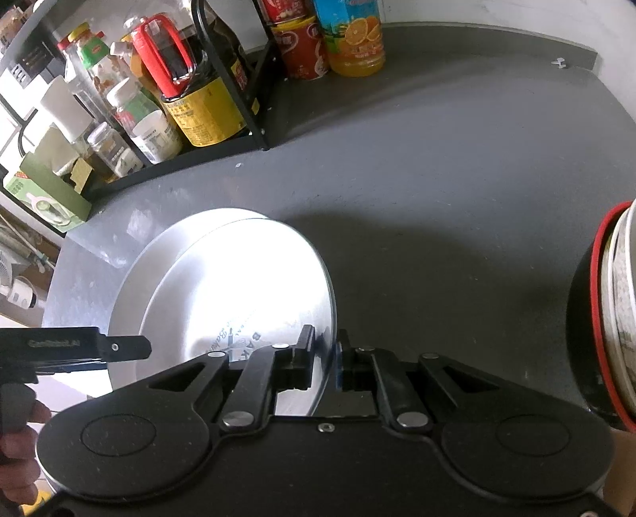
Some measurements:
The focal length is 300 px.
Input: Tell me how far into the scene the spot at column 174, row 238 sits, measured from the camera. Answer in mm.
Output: The depth is 207 mm.
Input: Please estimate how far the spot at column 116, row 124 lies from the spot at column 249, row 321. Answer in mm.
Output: About 338 mm.
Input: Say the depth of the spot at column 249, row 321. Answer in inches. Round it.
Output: The spot at column 249, row 321 sits about 7 in away.
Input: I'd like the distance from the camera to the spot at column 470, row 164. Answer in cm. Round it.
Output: The spot at column 470, row 164 sits about 25 cm away.
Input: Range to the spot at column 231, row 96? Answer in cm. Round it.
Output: It's about 24 cm away.
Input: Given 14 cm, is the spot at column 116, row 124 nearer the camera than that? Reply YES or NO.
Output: NO
